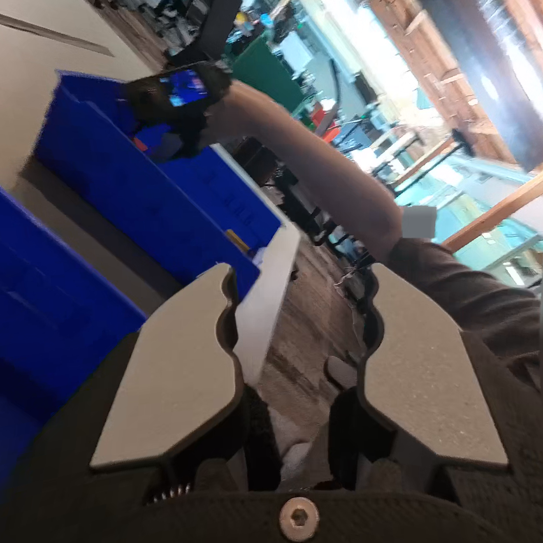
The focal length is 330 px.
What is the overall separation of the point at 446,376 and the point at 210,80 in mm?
439

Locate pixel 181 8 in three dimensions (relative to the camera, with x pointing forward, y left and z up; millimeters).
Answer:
(4311, 1030, 3117)

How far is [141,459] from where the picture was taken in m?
0.06

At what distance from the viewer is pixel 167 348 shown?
87 millimetres

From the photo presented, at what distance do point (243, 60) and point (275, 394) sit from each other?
1.79m

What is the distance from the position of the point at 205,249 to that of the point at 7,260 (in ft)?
0.67

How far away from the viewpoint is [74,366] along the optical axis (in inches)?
9.74

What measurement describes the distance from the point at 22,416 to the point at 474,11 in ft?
15.85

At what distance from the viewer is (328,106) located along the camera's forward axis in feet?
15.79

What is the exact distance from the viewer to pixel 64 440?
6.7cm

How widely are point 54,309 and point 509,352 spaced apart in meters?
0.44

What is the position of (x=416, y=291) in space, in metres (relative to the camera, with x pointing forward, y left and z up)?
(0.103, -0.048, -0.007)

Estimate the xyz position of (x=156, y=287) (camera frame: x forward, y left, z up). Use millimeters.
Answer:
(412, 133, -22)

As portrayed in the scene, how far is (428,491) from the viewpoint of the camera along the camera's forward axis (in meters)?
0.06

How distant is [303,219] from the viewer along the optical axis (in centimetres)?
224.0

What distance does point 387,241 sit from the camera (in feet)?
1.71

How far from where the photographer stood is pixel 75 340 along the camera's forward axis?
9.47 inches
